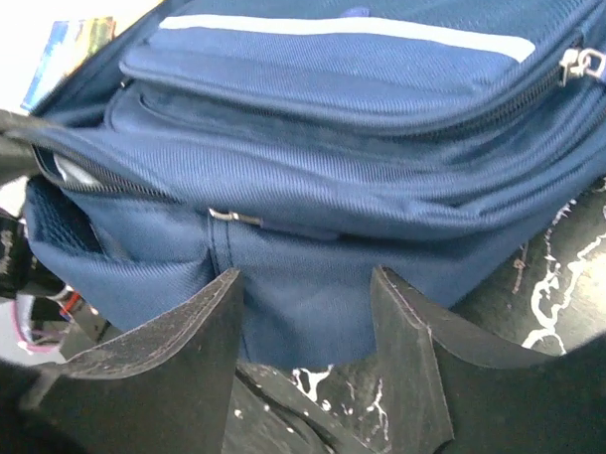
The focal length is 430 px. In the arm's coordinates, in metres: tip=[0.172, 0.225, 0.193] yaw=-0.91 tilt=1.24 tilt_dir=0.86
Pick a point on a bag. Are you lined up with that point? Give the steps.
Bag: at (329, 126)
Going straight down, the gripper lands at: (308, 275)
Gap right in the picture ≈ 0.013 m
Gap up in the picture ≈ 0.051 m
Picture right, in the arm's axes = (cos(yaw), sin(yaw)) = (cos(-0.91), sin(-0.91)) = (0.614, -0.790)
Picture up, in the arm's axes = (-sin(yaw), cos(yaw)) = (0.790, 0.614)
Move = gap right × picture right + gap up × picture up = 0.013 × (0.614, -0.790) + 0.051 × (0.790, 0.614) = (0.048, 0.021) m
New position = tip + move = (0.172, 0.225) + (0.048, 0.021) = (0.220, 0.246) m
Distance to move = √(0.048² + 0.021²) = 0.052 m
Lined up (within 0.02 m)? 0.052 ≥ 0.02, so no
